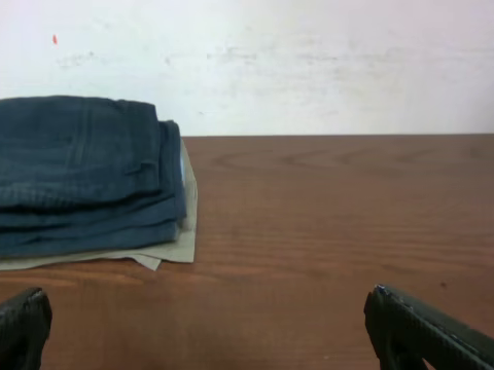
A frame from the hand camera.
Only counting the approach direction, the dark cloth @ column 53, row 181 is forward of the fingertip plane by twenty-two centimetres.
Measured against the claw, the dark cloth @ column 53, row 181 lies left.
